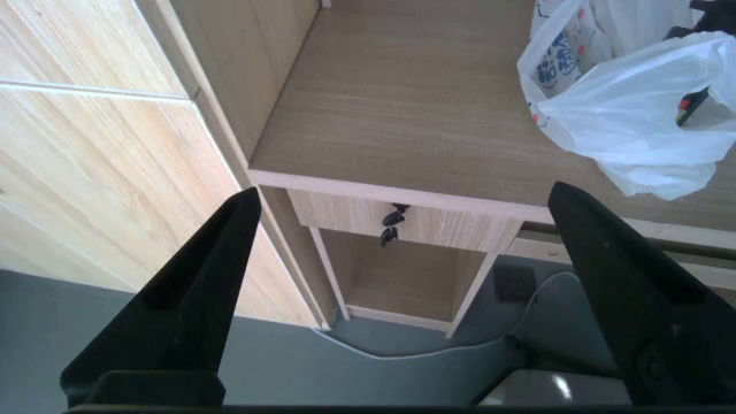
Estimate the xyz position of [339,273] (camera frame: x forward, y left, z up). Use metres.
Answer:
(0.794, 0.057, -0.119)

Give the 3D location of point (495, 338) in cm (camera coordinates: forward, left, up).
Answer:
(99.5, -34.2, -32.4)

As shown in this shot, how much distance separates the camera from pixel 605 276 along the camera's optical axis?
9.8 cm

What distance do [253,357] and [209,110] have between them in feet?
2.724

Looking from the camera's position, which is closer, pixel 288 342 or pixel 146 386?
pixel 146 386

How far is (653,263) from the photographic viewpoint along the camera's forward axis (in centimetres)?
8.9

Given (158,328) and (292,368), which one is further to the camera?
(292,368)

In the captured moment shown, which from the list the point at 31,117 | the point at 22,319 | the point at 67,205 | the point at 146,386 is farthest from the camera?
the point at 22,319

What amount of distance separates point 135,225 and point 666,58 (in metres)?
0.661

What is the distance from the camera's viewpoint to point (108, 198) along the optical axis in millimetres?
498

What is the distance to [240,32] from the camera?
0.364 m

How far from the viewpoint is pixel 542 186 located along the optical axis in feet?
1.292

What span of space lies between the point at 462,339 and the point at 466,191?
0.720 meters

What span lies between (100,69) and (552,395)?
107.5cm

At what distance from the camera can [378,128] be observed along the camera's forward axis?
44.4 cm

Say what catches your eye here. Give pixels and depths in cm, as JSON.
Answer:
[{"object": "bag", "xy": [627, 104], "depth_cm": 30.3}]

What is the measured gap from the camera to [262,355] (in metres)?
1.005

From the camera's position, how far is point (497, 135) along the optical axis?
0.434 metres
